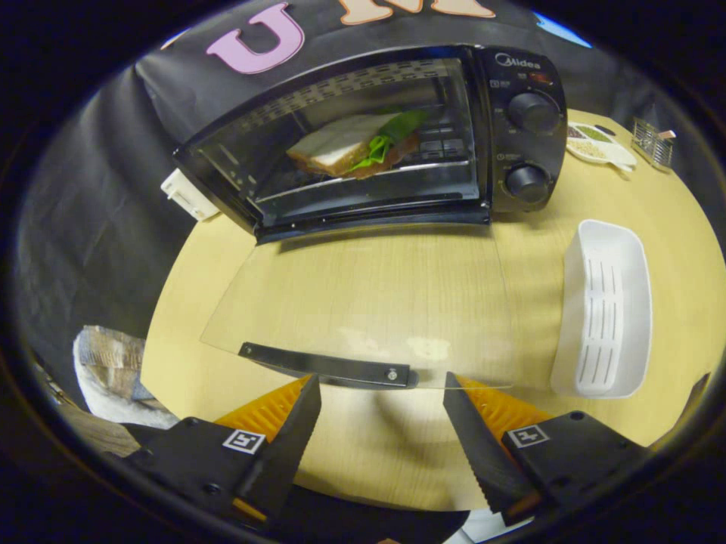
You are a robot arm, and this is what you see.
estimated 3D distance, pixel <501, 369> to the toaster oven located at <378, 143> = 23.1 centimetres
nearest pick (the toaster oven located at <378, 143>, pixel <559, 397>) = pixel <559, 397>
pixel <240, 385> z-depth = 23.6 centimetres
camera-nearest of pixel <501, 369> and pixel <423, 229> = pixel <501, 369>
pixel <270, 304> range from camera = 27.2 centimetres
camera depth of pixel <430, 367> = 17.7 centimetres
direct distance pixel <559, 397>–pixel <350, 425> = 17.6 centimetres
pixel <350, 425> range from camera = 17.4 centimetres
